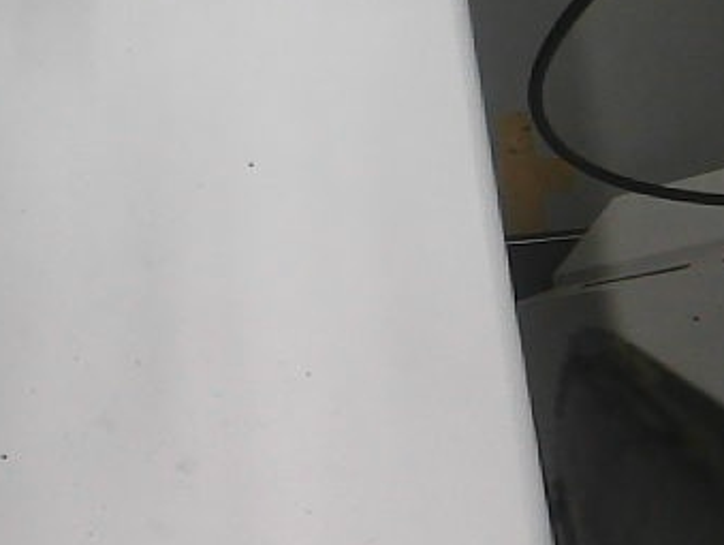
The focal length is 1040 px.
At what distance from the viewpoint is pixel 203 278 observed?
34.0cm

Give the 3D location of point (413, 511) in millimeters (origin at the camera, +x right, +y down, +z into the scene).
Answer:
(15, 72, 334)

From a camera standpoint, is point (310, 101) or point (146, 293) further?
point (310, 101)

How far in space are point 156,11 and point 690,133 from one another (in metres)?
0.942

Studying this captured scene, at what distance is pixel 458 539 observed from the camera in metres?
0.334

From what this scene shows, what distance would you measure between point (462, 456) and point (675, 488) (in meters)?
0.248

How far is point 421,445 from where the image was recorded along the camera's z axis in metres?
0.338

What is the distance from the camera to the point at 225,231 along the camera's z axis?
0.345m

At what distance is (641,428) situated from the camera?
0.330 ft

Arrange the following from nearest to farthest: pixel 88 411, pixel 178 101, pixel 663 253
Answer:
pixel 88 411, pixel 178 101, pixel 663 253

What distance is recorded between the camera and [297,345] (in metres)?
0.340

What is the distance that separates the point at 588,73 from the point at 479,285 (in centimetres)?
90.3

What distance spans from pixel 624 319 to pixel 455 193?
461mm

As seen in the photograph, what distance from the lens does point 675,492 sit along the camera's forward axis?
0.311 feet

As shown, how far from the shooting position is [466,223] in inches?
14.05

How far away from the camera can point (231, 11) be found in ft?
1.192

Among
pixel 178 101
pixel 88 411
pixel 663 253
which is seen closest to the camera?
pixel 88 411

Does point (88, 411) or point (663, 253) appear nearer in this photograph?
point (88, 411)

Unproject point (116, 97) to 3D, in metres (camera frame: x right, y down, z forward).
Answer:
(-0.084, -0.060, 0.350)

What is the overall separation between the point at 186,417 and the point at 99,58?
0.415 ft

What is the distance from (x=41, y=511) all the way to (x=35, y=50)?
6.03 inches

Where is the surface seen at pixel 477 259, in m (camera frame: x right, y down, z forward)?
(0.038, -0.005, 0.355)
